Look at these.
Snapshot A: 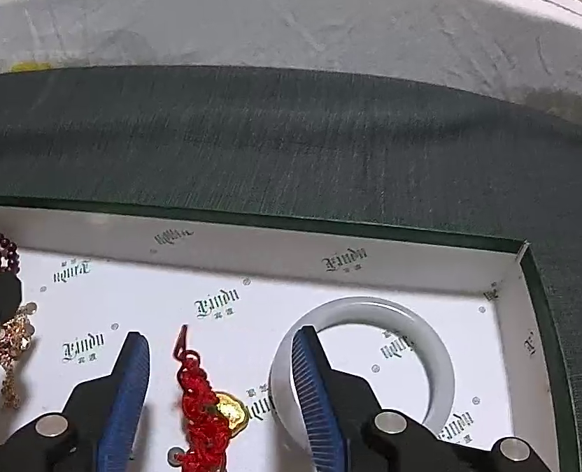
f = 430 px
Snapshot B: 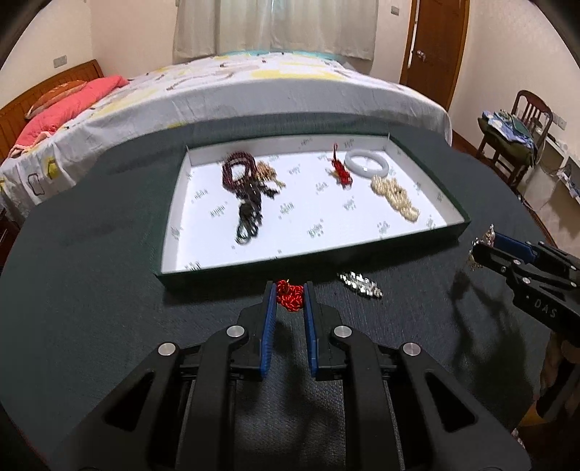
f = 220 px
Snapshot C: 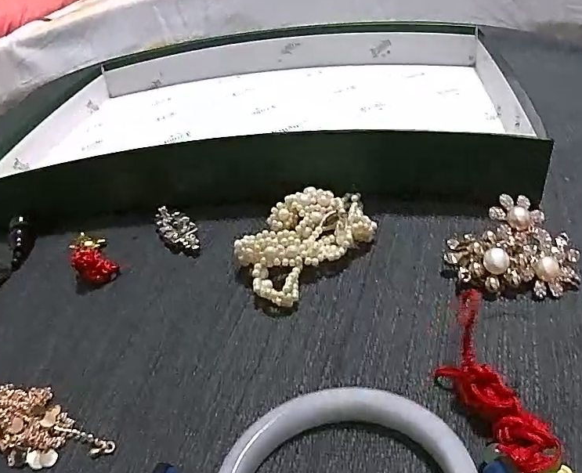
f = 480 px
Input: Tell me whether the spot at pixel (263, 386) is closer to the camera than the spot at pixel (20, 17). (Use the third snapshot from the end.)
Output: Yes
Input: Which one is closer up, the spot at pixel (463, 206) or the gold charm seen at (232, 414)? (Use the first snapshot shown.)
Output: The nearer one is the gold charm seen at (232, 414).
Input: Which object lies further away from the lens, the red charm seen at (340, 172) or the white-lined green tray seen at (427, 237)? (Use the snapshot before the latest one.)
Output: I'd go with the red charm.
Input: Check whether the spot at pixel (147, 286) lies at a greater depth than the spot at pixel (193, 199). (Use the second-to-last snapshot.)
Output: No
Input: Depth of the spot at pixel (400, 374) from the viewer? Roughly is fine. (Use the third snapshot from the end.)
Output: Maybe 0.16 meters.
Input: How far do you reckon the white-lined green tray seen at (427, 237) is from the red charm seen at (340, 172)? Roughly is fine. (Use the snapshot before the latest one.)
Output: 0.14 meters
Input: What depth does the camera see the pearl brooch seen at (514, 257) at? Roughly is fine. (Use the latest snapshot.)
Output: The camera is 0.16 meters from the pearl brooch seen at (514, 257).
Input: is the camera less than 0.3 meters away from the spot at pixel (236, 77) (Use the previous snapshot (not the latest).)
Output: No
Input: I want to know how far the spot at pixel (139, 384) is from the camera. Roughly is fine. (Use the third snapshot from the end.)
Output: It's roughly 0.10 meters from the lens.
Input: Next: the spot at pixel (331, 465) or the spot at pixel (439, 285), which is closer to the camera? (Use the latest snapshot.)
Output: I'd say the spot at pixel (331, 465).
